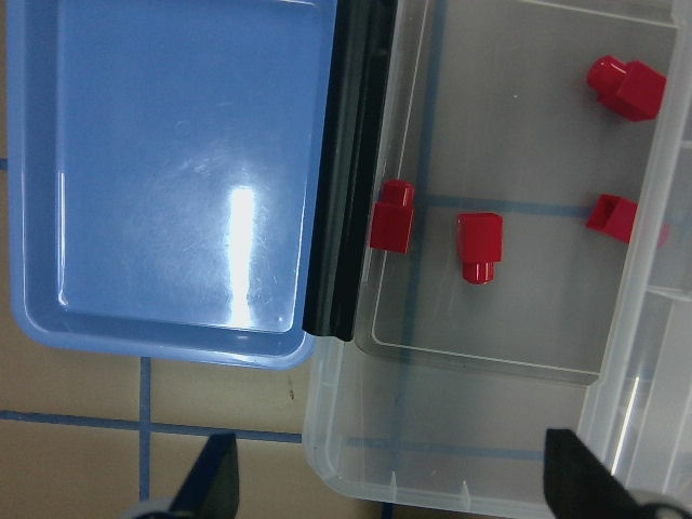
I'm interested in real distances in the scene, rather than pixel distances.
Please estimate how far pixel [486, 271] lies from pixel [602, 75].
179 mm

For the log: distance between pixel [652, 24] and pixel [370, 486]?
418 mm

Depth reading at pixel [486, 271]?
412 mm

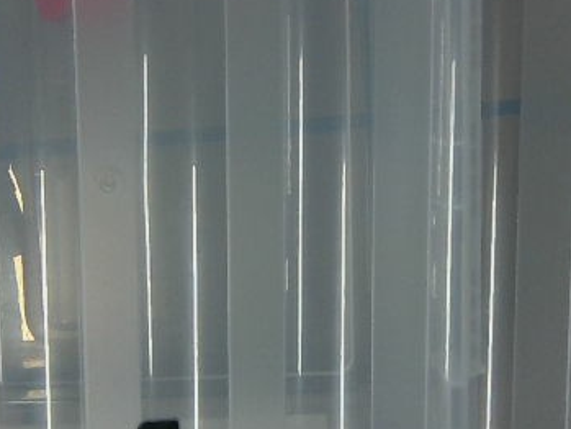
Please estimate how far pixel [311, 289] lies from pixel [339, 379].
41 mm

For the log: distance between pixel [364, 207] and pixel [265, 112]?
57 mm

Depth reading at pixel [526, 148]?
308 mm

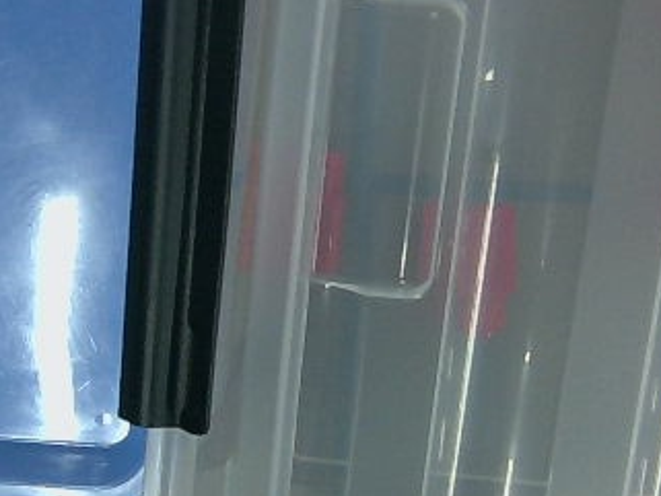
Please estimate how far pixel [81, 147] lies from pixel [171, 208].
194 mm

For the log: distance between pixel [99, 89] and pixel [532, 217]?
207 mm

Depth reading at pixel [171, 208]?
262 mm

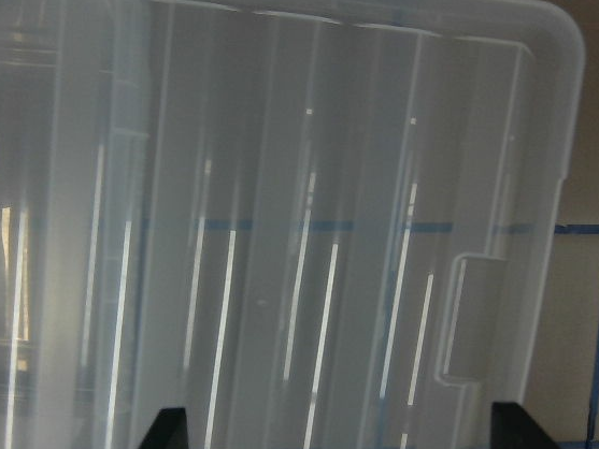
Please estimate how far pixel [578, 339] lies from pixel [574, 276].
69 mm

For the log: distance between pixel [598, 14] and pixel [512, 437]?
508 mm

Depth reading at pixel [565, 332]?
525 mm

